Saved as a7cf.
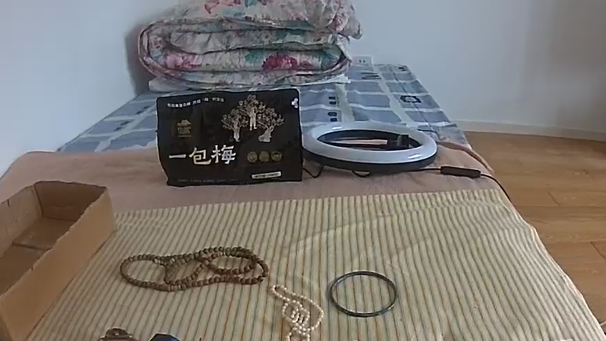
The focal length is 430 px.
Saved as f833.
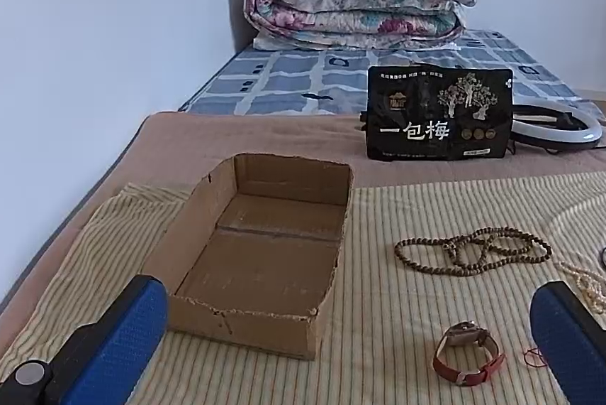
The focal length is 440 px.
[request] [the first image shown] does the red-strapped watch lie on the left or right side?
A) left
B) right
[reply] A) left
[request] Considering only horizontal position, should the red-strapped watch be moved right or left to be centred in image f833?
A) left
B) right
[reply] A) left
